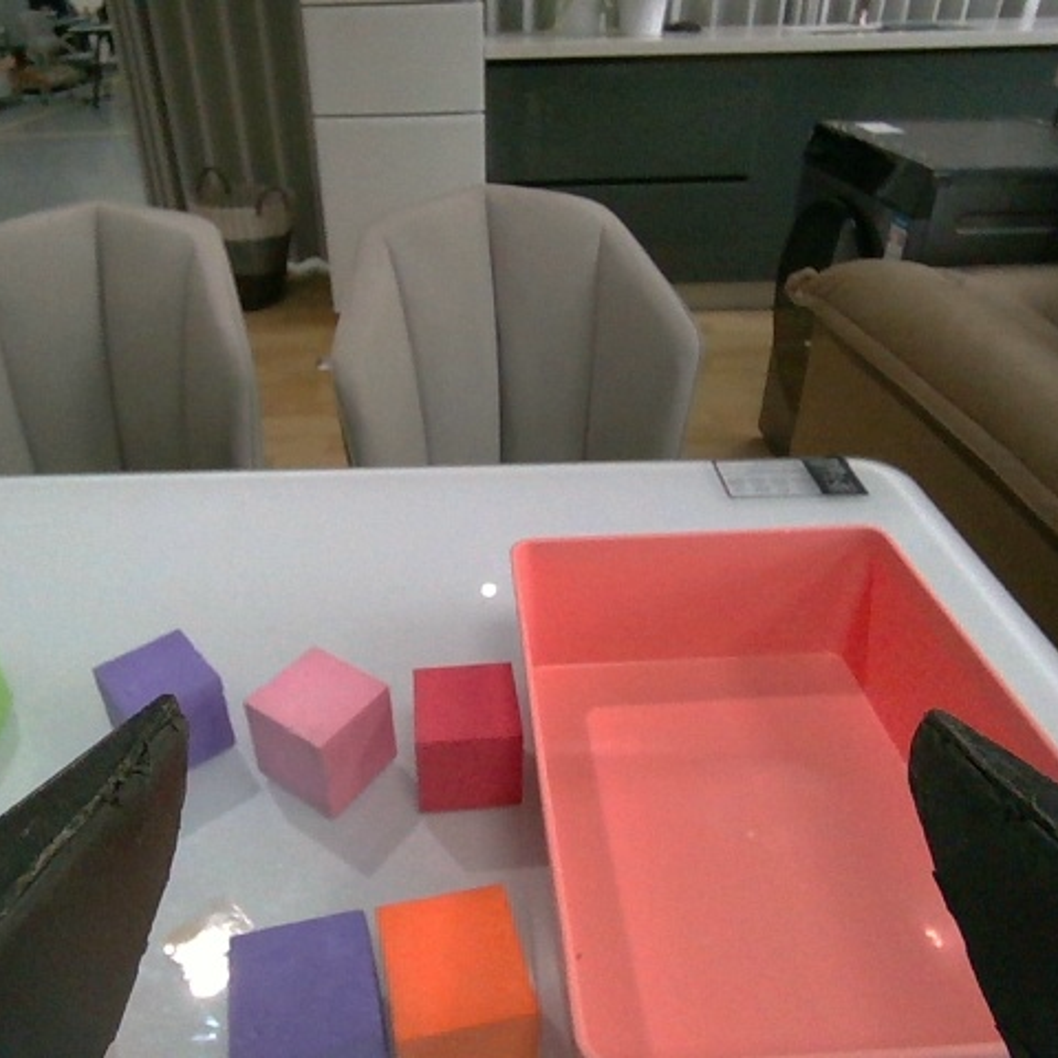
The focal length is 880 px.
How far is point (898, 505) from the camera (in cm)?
78.8
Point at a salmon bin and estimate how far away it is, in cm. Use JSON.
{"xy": [732, 684], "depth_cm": 55.6}
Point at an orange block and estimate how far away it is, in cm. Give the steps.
Location: (463, 1001)
Endpoints: (388, 989), (528, 969)
Apparent size = √((528 - 388)² + (989 - 969)²) = 141 px
Physical size ≈ 5.8 cm
Distance from the camera = focal length · physical size / apparent size = 880 · 5.8 / 141 = 36.2 cm
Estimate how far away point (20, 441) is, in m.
0.96
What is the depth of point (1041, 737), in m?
0.41
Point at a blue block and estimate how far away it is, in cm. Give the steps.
Location: (307, 1001)
Endpoints: (230, 984), (378, 984)
Apparent size = 378 - 230 = 148 px
Physical size ≈ 6.3 cm
Distance from the camera = focal length · physical size / apparent size = 880 · 6.3 / 148 = 37.5 cm
